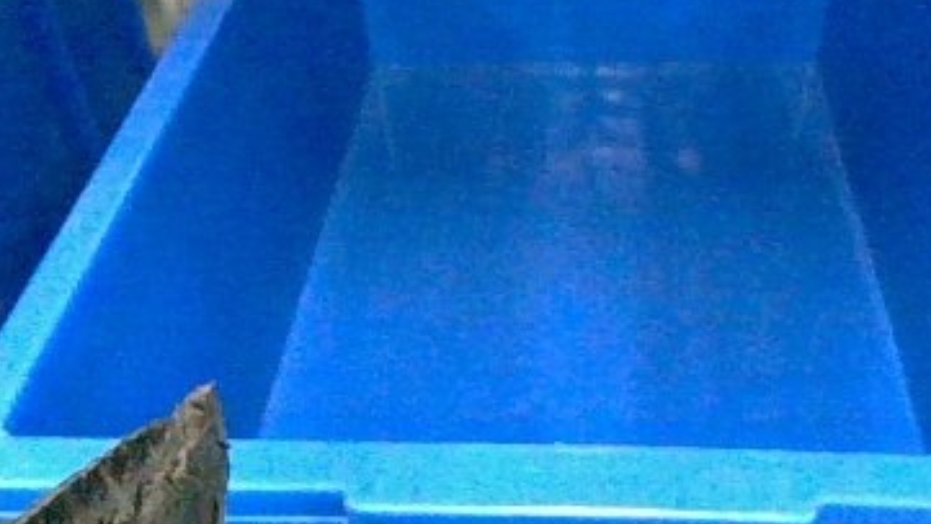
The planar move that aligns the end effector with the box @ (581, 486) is 0.1 inches left and 4.7 inches down.
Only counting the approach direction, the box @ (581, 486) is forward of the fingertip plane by 4.7 inches.
